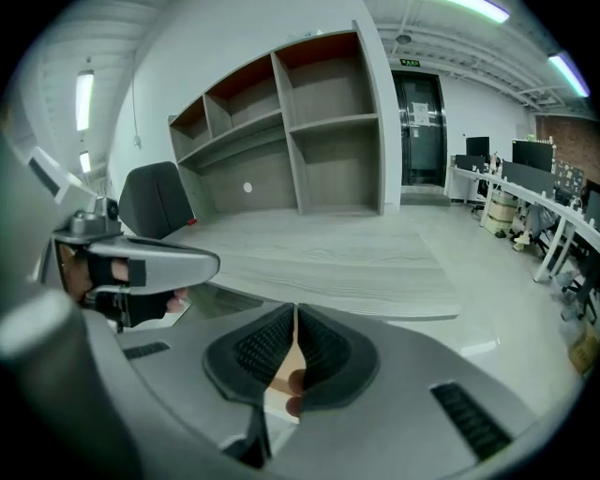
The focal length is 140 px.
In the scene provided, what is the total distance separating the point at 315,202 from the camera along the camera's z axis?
553 mm

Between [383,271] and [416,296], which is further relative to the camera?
[383,271]

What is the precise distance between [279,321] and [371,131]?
53.1 cm

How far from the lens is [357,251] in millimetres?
255

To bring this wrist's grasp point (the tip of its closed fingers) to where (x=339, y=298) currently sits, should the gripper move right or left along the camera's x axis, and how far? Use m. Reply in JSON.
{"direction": "right", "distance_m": 0.062}

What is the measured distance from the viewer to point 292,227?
407 mm

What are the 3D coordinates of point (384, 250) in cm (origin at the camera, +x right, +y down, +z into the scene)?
(16.3, 2.7, 24.1)

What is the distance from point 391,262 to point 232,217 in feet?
2.053

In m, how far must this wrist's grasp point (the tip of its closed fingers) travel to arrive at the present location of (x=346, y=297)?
0.102

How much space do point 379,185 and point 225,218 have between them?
64.6cm

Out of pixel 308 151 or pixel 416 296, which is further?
pixel 308 151

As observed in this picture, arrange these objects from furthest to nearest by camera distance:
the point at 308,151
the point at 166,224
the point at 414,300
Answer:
the point at 166,224
the point at 308,151
the point at 414,300

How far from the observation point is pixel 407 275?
7.06 inches

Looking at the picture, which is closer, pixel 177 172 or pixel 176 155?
pixel 176 155

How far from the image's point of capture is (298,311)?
0.100 m

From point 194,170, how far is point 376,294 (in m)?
0.923

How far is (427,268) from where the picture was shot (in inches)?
6.99

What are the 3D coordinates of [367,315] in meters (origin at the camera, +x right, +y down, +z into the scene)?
(0.081, 0.093, 0.144)

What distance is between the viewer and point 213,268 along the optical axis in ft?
0.360

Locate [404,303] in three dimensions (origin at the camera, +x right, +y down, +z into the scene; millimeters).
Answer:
(133, 83, 143)

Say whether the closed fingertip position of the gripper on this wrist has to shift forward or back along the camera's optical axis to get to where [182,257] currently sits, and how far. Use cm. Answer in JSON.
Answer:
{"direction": "back", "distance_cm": 2.0}

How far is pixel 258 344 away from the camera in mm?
64

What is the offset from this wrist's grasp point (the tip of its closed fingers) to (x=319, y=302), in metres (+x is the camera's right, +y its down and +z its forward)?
(0.035, 0.034, 0.069)

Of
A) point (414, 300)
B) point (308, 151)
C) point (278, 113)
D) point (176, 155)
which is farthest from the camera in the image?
point (176, 155)

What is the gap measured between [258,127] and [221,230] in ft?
1.311

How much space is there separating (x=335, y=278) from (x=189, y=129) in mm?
962

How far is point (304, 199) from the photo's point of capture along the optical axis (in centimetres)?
47.8
